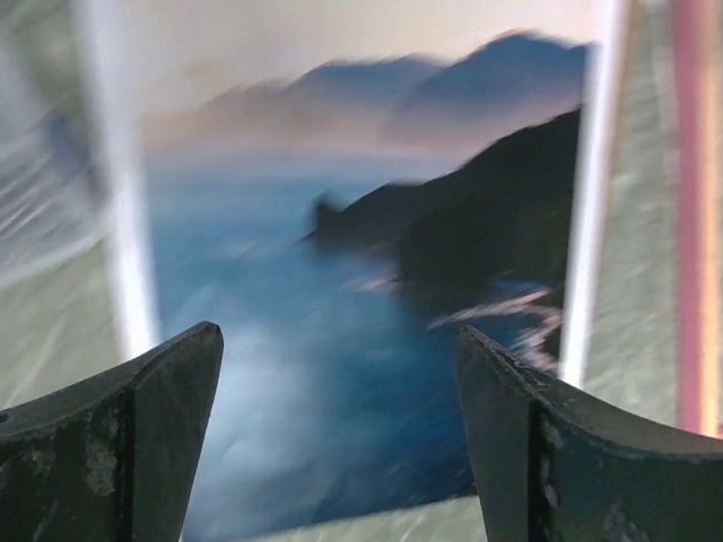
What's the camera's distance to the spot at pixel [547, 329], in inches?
13.3 inches

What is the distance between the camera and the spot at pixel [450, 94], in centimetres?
28.1 centimetres

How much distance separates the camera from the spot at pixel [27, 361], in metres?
0.258 metres

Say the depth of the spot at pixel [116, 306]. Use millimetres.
263 millimetres

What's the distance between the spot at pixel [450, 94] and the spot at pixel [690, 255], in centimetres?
22.8 centimetres

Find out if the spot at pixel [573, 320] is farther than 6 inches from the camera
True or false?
true

